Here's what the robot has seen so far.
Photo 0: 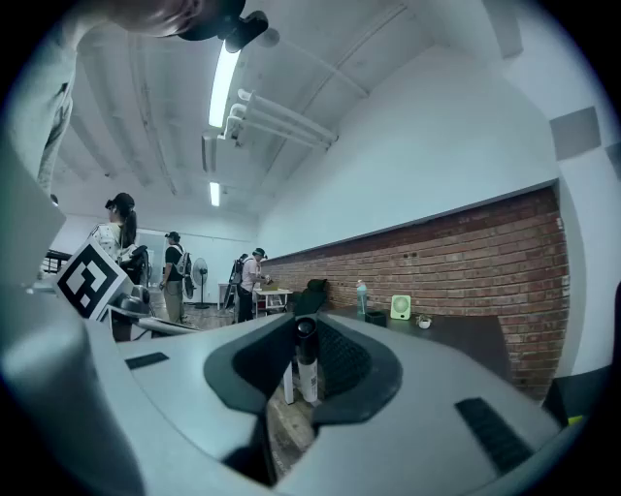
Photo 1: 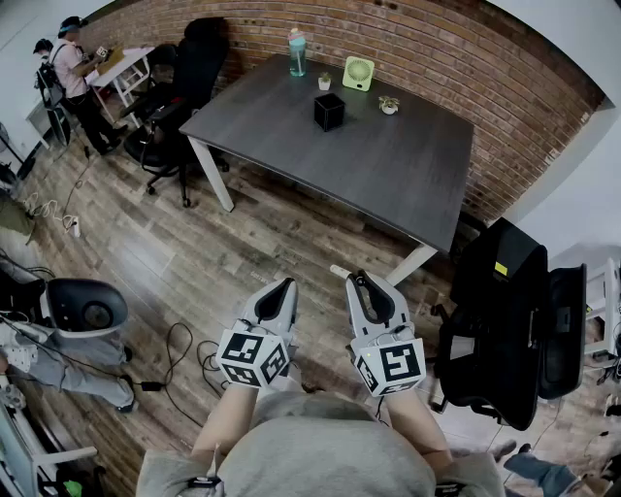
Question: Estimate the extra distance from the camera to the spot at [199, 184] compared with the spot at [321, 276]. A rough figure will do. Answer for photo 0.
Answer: Relative to the spot at [321, 276], the spot at [199, 184] is further back by 1.5 m.

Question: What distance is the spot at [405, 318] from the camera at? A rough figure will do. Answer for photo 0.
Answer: The z-distance from the camera to the spot at [405, 318] is 0.8 m.

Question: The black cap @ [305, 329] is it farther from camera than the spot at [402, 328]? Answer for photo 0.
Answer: no

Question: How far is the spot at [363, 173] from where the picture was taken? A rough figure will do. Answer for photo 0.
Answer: Along the camera's viewing axis, the spot at [363, 173] is 1.3 m out.

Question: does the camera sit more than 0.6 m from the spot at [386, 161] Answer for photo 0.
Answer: yes

